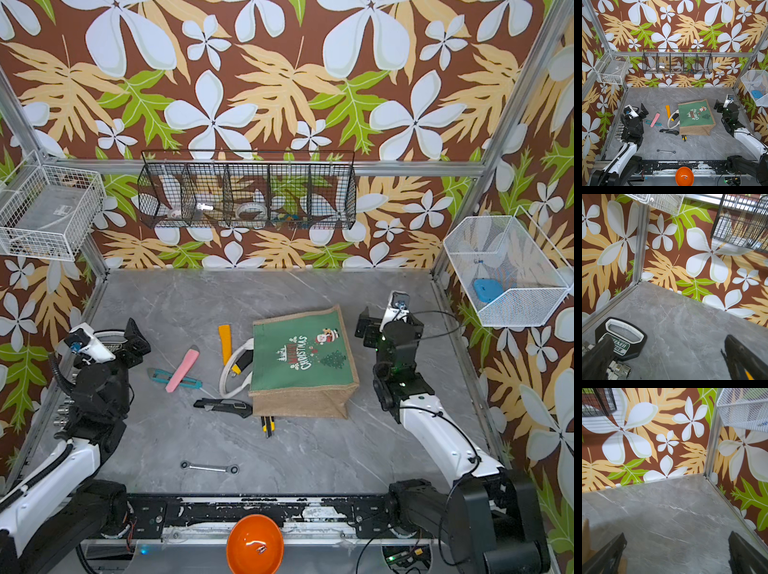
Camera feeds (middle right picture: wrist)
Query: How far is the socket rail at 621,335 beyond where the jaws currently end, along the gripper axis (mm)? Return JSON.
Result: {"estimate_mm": 140}
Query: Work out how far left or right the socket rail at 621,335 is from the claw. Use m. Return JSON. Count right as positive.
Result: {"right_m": -0.124}
